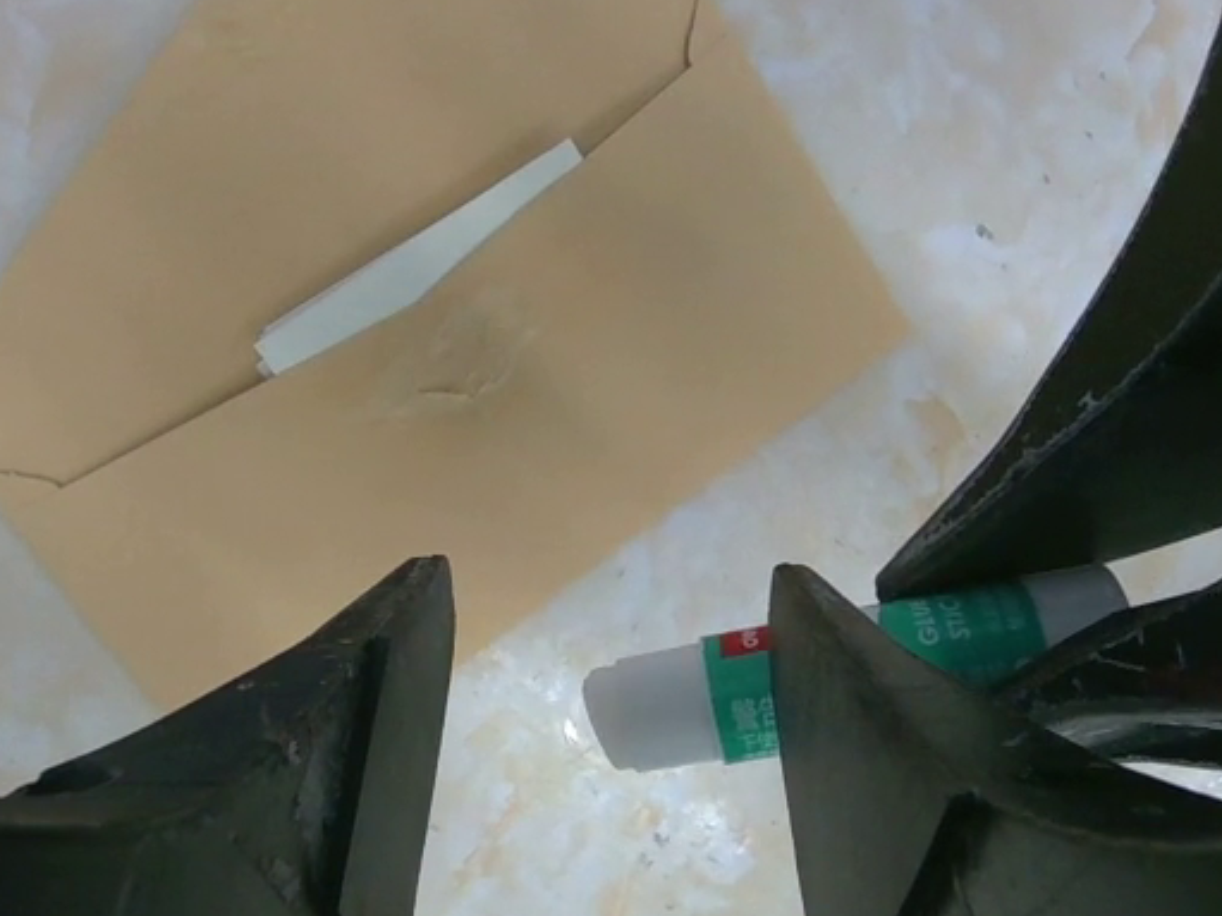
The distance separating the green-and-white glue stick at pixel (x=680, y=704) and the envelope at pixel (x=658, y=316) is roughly 14 cm.
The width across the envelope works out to 22 cm.
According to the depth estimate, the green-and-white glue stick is 15 cm from the camera.
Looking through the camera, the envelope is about 28 cm away.
